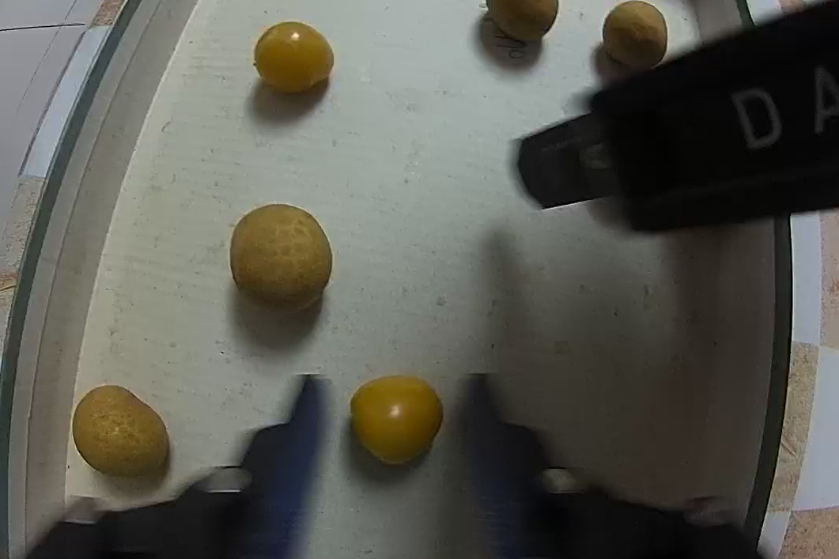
**Question:** Which vertical line of a 3x3 composition grid lies closer to the tan fruit at (278, 252): left or right?
**Answer:** left

**Question:** To get the tan fruit at (278, 252) out of the picture by the shortest sideways route, do I slide it right or left?
**Answer:** left

